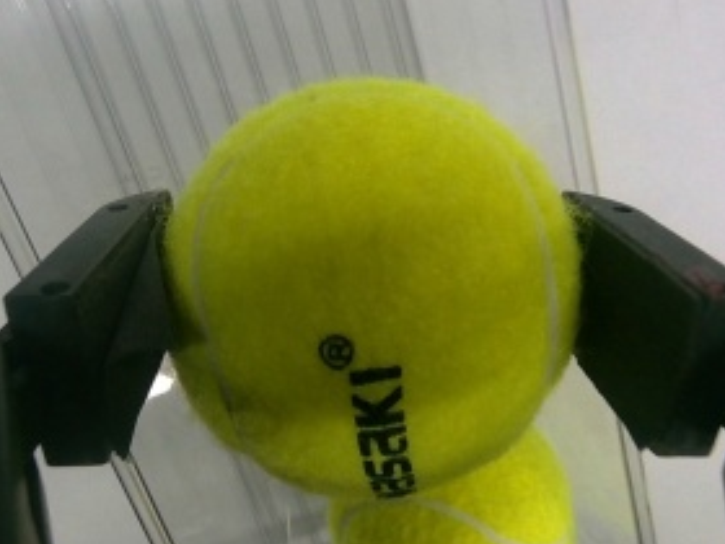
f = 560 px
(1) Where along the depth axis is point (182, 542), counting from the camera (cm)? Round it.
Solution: 19 cm
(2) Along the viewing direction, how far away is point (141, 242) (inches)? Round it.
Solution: 3 in
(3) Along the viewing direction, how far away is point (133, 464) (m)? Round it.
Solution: 0.18 m
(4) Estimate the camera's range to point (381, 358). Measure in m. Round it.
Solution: 0.08 m
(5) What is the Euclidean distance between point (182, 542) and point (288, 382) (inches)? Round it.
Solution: 6 in
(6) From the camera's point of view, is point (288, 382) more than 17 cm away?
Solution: no
